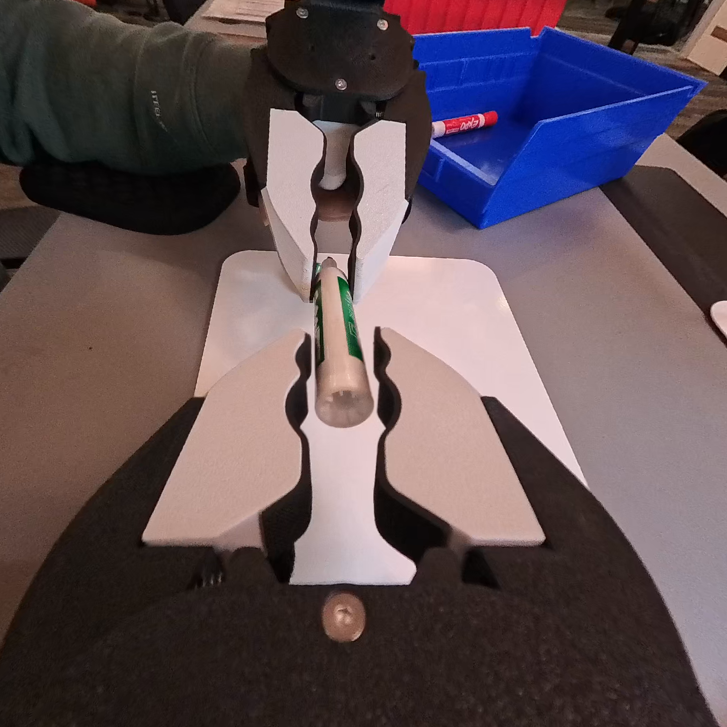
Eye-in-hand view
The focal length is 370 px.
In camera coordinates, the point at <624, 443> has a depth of 244 millimetres.
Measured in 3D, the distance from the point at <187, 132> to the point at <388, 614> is 345 millimetres.
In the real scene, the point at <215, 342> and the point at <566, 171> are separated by 372 millimetres, point to point.
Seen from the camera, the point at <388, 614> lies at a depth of 51 millimetres.
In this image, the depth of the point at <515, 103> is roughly 545 millimetres.
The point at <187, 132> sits 280 millimetres from the camera.
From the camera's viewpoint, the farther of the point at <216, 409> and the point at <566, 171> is the point at <566, 171>.
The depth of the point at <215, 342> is 246 millimetres.
